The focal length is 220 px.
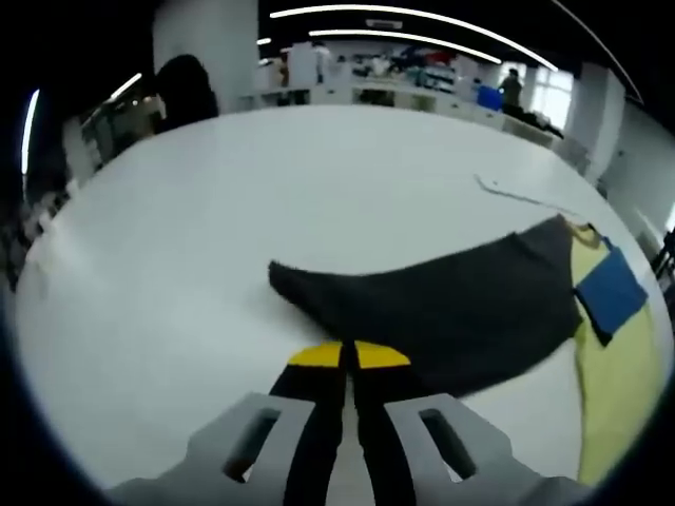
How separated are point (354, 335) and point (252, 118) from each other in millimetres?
797

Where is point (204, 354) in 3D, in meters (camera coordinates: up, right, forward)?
(-0.074, -0.098, 0.119)

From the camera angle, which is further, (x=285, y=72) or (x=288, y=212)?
(x=285, y=72)

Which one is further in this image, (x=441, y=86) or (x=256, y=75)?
(x=441, y=86)

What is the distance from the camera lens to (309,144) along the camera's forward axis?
0.39 metres

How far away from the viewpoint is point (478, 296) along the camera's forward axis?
0.479 ft

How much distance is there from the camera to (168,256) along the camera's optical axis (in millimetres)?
184

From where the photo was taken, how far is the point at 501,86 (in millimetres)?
2738

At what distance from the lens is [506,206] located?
0.833 feet

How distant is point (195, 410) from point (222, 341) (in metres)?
0.06

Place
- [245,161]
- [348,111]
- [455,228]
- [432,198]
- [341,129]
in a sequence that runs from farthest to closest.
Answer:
[348,111], [341,129], [245,161], [432,198], [455,228]

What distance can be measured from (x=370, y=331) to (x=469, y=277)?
9.4 centimetres

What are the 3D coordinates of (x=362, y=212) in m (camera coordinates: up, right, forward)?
(0.037, 0.017, 0.231)

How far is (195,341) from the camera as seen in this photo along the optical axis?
4.95 inches

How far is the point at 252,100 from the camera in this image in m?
1.99

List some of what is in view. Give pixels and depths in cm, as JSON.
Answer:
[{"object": "sleeve", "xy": [422, 306], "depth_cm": 14.3}]

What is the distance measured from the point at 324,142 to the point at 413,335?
378mm

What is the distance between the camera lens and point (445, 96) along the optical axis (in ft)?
5.57
